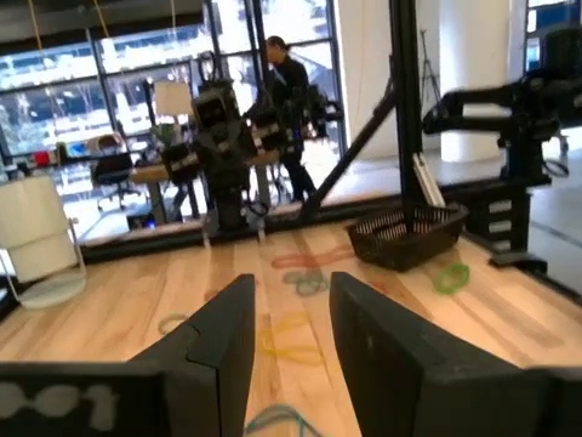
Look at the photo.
Checking: how far is pixel (x=433, y=243) from pixel (x=101, y=208) in metres? 4.050 m
I need the actual distance from pixel (x=542, y=346) to pixel (x=446, y=225), not the on-screen one. (in metres) 0.221 m
Taking depth into account, what's the distance between pixel (x=120, y=248) and pixel (x=446, y=22) in metres? 3.712 m
Does pixel (x=446, y=225) fall at a range of less than 1 m from the camera? Yep
